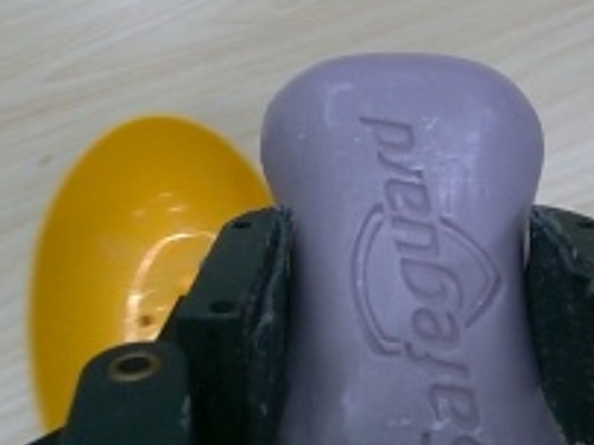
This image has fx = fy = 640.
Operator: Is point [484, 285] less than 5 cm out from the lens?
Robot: No.
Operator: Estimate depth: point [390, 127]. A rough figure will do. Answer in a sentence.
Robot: The camera is 10 cm from point [390, 127].
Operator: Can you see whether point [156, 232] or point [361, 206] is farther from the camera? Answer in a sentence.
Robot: It's point [156, 232].
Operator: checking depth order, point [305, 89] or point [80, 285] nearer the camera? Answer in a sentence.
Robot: That would be point [305, 89].
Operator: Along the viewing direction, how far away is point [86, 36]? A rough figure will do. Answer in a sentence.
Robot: Its depth is about 28 cm.
